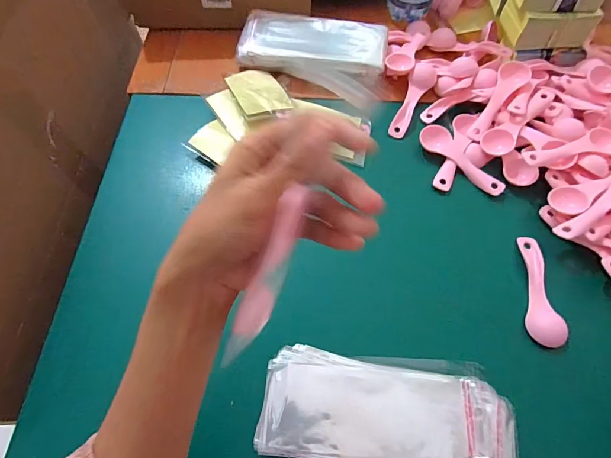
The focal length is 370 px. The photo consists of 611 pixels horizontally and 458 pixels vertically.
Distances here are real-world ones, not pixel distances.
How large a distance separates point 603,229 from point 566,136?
0.113 m

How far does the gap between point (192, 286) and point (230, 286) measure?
0.021 metres

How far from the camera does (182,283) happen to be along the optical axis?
0.672 ft

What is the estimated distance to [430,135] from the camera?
44.9 cm

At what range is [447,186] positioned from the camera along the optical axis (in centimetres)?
42.2

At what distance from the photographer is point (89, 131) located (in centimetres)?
50.4

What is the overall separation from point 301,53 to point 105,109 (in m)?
0.297

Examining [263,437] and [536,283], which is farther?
[536,283]

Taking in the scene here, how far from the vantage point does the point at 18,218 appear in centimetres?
39.1

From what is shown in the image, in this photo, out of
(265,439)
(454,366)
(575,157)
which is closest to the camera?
(265,439)

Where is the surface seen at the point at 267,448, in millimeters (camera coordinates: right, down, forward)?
(-30, 177, 300)

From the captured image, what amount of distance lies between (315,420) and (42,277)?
350 mm

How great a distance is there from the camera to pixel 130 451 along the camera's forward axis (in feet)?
0.710

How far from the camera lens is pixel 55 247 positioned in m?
0.449

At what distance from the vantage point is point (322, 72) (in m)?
0.479

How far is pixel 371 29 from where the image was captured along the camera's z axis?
49.9 centimetres

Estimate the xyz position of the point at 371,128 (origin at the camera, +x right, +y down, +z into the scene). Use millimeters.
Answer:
(83, -125, 465)

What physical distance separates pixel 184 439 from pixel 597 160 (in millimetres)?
478

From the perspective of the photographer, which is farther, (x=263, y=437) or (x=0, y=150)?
(x=0, y=150)

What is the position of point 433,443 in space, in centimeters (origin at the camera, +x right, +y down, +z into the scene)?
(10.3, 17.3, 30.0)

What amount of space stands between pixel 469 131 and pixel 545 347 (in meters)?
0.249

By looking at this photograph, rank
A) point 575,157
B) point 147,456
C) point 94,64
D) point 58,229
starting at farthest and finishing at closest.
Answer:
point 94,64 → point 58,229 → point 575,157 → point 147,456

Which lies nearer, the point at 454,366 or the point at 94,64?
the point at 454,366
